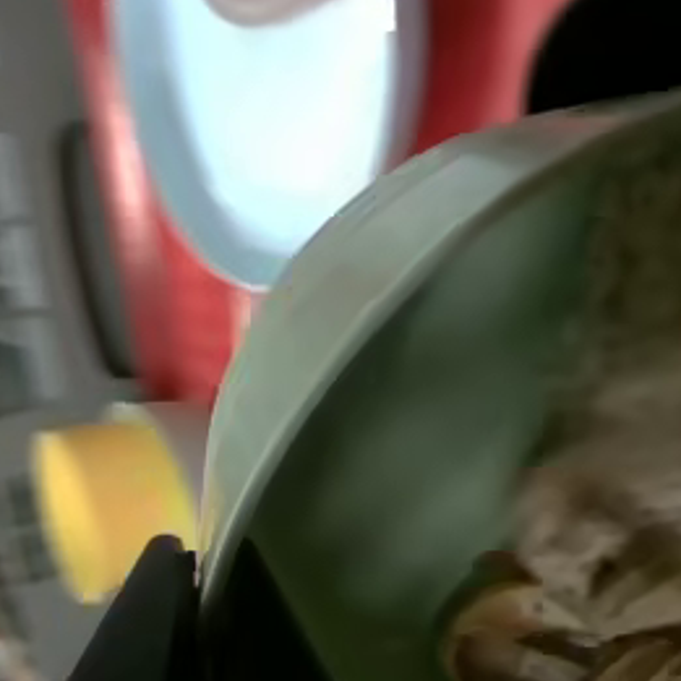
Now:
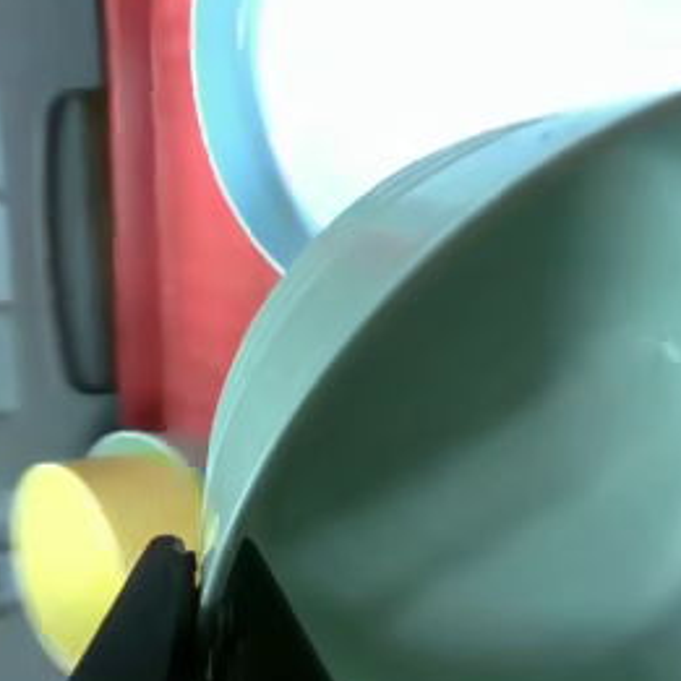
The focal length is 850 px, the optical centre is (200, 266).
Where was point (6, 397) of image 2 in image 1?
[51, 387]
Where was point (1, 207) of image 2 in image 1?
[28, 229]
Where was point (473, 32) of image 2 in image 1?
[293, 40]
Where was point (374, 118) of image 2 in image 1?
[253, 119]
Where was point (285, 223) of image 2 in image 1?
[212, 215]
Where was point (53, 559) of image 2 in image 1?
[65, 509]
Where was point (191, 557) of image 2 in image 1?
on the gripper
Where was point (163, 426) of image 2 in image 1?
[180, 400]
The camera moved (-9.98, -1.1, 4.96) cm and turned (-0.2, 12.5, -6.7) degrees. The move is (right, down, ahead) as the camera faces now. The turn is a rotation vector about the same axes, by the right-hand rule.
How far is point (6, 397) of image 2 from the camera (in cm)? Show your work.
In image 1: (51, 387)
Lens distortion: small
With the camera's turn undone = (51, 387) rotated by (0.2, -12.5, 6.7) degrees = (-165, 361)
Shift in x = -165 - 6 = -171 px
Pixels from centre = -165 - 200 = -365 px
Depth = (focal length · move right - pixels from centre · move ahead) / shift = (850 · (-9.98) - (-365) · 4.96) / (-171) = (-8483 - (-1810.4)) / (-171) = -6672.6 / (-171) = 39.0 cm
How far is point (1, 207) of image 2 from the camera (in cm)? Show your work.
In image 1: (28, 229)
Lens distortion: small
With the camera's turn undone = (28, 229) rotated by (0.2, -12.5, 6.7) degrees = (-171, 191)
Shift in x = -171 - 1 = -172 px
Pixels from centre = -171 - 200 = -371 px
Depth = (focal length · move right - pixels from centre · move ahead) / shift = (850 · (-9.98) - (-371) · 4.96) / (-172) = (-8483 - (-1840.16)) / (-172) = -6642.84 / (-172) = 38.6 cm
